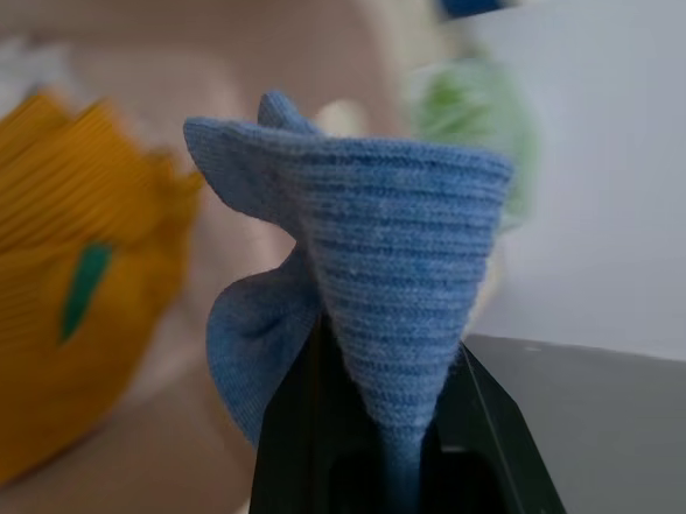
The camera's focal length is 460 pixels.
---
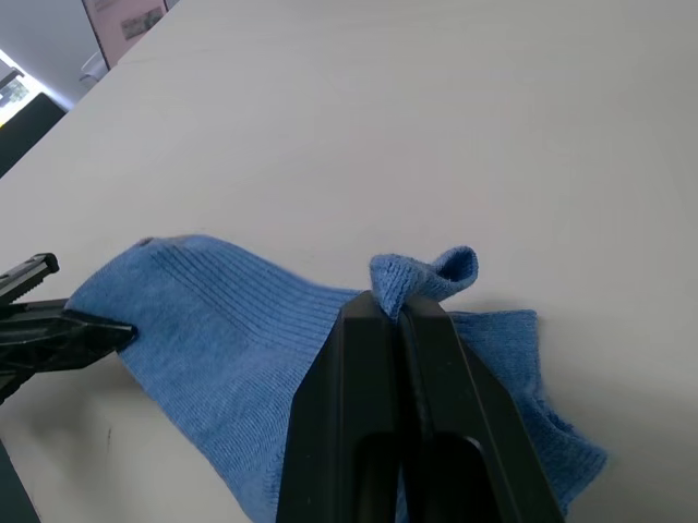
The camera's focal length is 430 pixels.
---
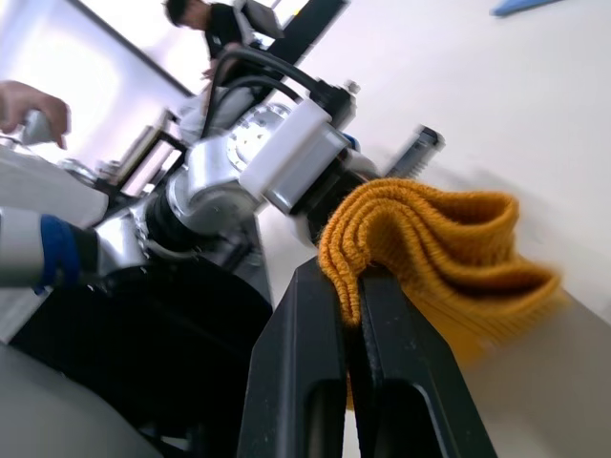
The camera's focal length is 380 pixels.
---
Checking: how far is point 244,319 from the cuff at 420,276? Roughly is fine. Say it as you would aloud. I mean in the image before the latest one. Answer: Ten centimetres.
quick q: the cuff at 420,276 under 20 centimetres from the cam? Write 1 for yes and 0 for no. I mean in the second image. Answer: 1
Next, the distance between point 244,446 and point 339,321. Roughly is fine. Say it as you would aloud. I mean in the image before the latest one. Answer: Eight centimetres.
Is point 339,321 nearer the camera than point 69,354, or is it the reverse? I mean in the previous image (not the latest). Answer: Point 339,321.
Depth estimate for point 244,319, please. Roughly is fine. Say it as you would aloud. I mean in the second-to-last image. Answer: Seventeen centimetres.
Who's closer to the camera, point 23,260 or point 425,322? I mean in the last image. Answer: Point 425,322.
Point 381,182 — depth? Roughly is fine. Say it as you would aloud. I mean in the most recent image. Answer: Nine centimetres.
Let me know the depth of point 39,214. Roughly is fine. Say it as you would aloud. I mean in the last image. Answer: Thirty-one centimetres.
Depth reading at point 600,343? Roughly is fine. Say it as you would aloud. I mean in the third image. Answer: Thirteen centimetres.
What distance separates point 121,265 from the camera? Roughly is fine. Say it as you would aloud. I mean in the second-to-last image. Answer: Nineteen centimetres.
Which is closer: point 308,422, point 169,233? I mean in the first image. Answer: Point 308,422.
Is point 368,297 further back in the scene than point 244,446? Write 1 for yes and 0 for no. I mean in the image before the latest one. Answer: 0
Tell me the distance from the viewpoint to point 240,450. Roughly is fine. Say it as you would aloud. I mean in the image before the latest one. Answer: Fourteen centimetres.
